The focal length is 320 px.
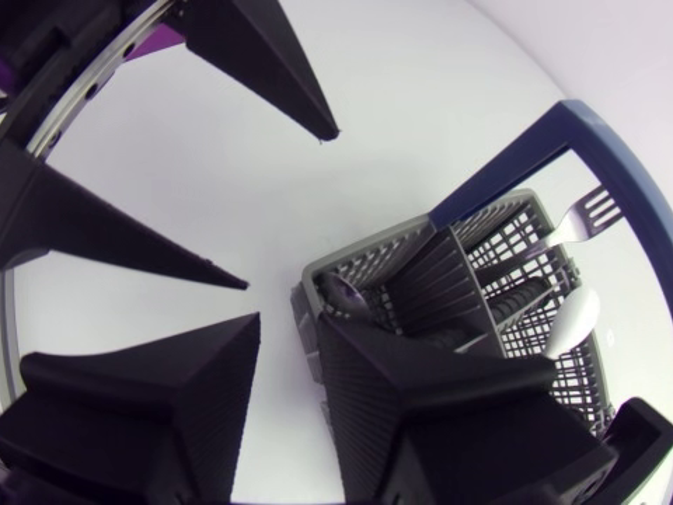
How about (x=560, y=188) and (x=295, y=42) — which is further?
(x=560, y=188)

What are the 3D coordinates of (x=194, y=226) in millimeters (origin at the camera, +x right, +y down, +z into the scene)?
(-119, -21, 247)

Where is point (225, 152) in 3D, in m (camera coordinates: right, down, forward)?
(-0.104, -0.095, 0.278)

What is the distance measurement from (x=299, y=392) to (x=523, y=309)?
6.32 inches

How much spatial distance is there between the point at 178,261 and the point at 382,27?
0.49 metres

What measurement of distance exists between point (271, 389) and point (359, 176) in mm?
198

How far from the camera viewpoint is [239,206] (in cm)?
26.0

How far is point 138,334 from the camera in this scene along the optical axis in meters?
0.21

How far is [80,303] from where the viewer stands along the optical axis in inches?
8.08

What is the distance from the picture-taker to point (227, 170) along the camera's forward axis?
27.1 centimetres

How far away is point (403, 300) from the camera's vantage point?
21.1 cm

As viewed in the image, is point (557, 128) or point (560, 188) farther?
point (560, 188)

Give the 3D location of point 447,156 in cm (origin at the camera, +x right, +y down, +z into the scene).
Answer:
(12.2, -10.1, 31.8)

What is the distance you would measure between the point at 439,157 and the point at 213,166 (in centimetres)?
22.8

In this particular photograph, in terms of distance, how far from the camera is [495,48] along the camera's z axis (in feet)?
1.48

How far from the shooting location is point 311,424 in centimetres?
21.0

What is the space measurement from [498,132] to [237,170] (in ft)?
1.05

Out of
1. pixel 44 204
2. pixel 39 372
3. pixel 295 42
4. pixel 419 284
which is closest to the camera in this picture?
pixel 39 372

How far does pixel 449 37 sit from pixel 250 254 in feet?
1.61

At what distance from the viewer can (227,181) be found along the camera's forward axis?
0.27m

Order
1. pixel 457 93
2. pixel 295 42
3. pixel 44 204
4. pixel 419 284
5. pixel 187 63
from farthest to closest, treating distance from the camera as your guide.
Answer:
pixel 457 93 → pixel 187 63 → pixel 419 284 → pixel 295 42 → pixel 44 204

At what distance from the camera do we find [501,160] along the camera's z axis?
0.09 metres

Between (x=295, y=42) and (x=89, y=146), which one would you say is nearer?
(x=295, y=42)
